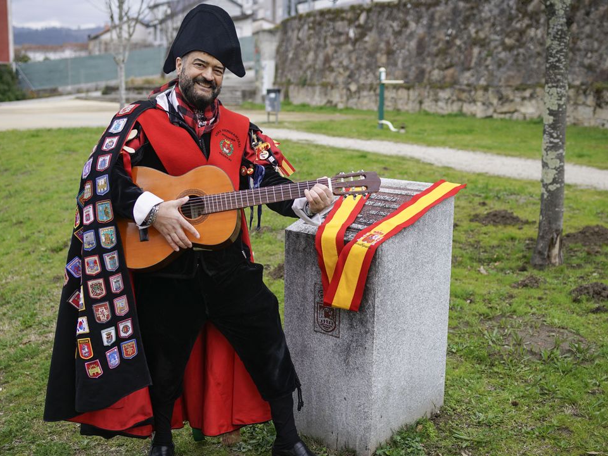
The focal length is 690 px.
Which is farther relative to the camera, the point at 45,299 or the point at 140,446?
the point at 45,299

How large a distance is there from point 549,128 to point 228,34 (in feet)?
14.8

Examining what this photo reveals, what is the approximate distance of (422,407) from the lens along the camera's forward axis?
4.03m

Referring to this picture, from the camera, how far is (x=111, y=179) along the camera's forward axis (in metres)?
3.18

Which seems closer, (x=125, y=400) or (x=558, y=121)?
(x=125, y=400)

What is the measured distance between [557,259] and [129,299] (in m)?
4.96

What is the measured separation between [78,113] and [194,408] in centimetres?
2156

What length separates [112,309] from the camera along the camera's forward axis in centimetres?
325

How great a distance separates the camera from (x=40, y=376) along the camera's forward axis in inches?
206

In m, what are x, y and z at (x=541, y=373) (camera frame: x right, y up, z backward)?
(1.64, -1.01, -4.77)

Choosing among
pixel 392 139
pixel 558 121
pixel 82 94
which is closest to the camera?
pixel 558 121

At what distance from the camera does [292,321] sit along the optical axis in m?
3.84

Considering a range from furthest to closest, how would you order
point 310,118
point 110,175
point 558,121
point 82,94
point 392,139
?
point 82,94 → point 310,118 → point 392,139 → point 558,121 → point 110,175

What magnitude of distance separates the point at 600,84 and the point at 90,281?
1676 cm

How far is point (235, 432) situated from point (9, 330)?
336cm

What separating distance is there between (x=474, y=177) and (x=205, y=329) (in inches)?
302

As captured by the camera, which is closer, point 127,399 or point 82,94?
point 127,399

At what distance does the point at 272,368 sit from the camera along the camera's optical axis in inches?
139

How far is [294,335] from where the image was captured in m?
3.84

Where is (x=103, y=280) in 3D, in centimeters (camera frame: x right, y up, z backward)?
(-95, -25, -322)

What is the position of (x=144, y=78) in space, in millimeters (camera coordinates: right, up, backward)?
(-9342, 8711, -39952)

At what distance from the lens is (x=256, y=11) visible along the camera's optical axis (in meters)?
57.3

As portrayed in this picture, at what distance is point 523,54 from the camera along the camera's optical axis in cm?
1967
